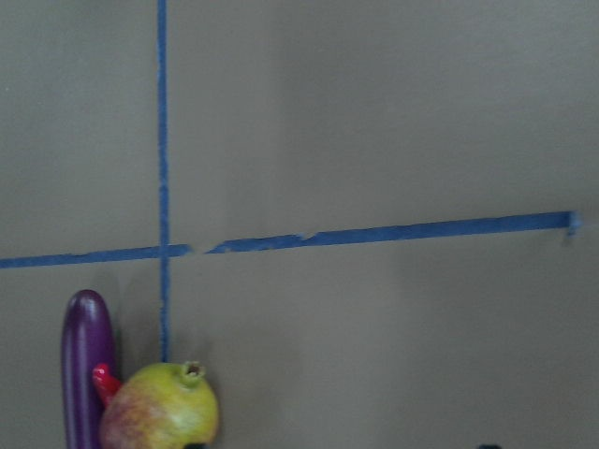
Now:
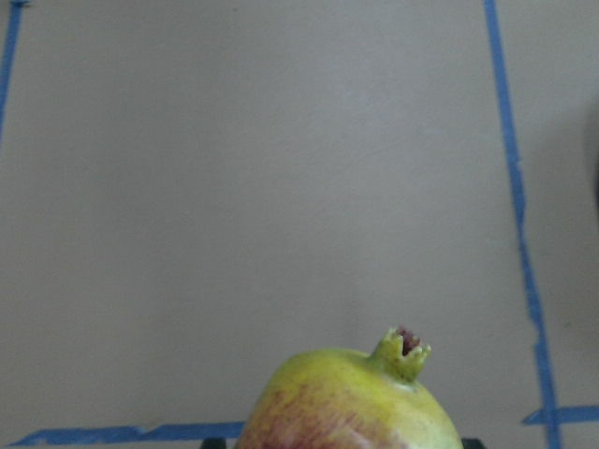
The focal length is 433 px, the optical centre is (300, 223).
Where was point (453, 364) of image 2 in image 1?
out of view
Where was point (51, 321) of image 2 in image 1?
[225, 157]
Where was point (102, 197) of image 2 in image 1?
[253, 49]
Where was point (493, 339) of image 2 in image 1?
out of view
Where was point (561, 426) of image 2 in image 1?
out of view
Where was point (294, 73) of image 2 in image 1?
out of view
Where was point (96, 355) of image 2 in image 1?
[261, 181]
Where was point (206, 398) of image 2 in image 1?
[355, 208]
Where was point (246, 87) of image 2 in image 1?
out of view
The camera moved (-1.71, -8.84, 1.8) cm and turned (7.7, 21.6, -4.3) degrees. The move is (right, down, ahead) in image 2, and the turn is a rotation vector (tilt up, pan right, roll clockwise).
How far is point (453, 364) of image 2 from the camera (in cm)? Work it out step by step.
In image 1: out of view, so can't triangulate
Depth by eye ≈ 29.5 cm
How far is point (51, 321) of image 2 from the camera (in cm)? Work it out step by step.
In image 1: (225, 157)
Lens distortion: small
Corrected for the turn = (225, 157) rotated by (-7.7, -21.6, 4.3) degrees = (42, 198)
Shift in y = 198 - 321 = -123 px
Pixels from centre = 198 - 223 = -25 px
Depth = (focal length · move down - pixels from centre · move ahead) / shift = (433 · (-8.84) - (-25) · 1.8) / (-123) = (-3827.72 - (-45)) / (-123) = -3782.72 / (-123) = 30.8 cm
